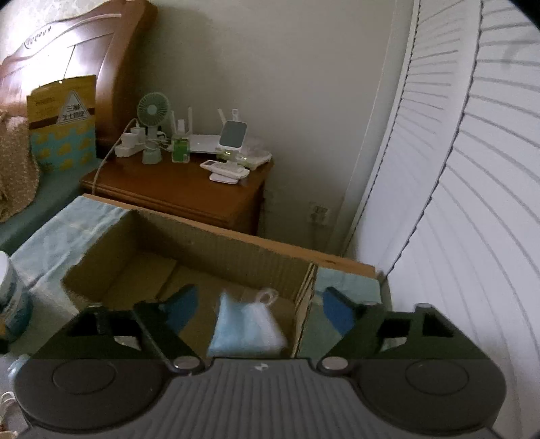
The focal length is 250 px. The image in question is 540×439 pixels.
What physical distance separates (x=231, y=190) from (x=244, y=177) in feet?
0.159

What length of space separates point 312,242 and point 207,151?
53.5cm

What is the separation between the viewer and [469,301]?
0.159 metres

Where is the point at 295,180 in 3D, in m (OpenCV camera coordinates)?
(0.119, -0.182, 0.870)

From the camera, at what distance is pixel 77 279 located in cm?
19.8

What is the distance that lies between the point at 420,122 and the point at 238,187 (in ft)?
1.516

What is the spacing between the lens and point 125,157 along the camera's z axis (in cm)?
70.4

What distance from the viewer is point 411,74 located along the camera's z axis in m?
0.477

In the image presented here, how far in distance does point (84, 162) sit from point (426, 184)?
36.51 inches

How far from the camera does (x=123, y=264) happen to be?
0.902 feet

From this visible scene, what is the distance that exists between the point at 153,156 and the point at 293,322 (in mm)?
638

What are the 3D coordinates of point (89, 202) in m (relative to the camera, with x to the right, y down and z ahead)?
(-0.324, -0.055, 0.395)

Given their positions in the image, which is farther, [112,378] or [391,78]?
[391,78]

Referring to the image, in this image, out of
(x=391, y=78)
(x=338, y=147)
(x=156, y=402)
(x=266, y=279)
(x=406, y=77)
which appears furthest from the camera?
(x=338, y=147)

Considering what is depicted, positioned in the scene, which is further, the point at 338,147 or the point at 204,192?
the point at 338,147

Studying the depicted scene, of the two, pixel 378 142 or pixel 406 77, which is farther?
pixel 378 142

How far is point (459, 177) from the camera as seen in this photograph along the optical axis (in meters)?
0.215

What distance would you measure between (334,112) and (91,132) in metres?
0.798

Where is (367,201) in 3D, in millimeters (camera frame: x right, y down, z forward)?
(340, -97, 752)

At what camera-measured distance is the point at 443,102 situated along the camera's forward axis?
302 mm

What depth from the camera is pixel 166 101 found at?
60.4 centimetres

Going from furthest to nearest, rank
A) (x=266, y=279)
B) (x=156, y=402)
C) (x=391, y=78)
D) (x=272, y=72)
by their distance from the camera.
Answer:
(x=272, y=72) → (x=391, y=78) → (x=266, y=279) → (x=156, y=402)

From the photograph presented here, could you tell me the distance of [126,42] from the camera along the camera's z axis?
1.823ft
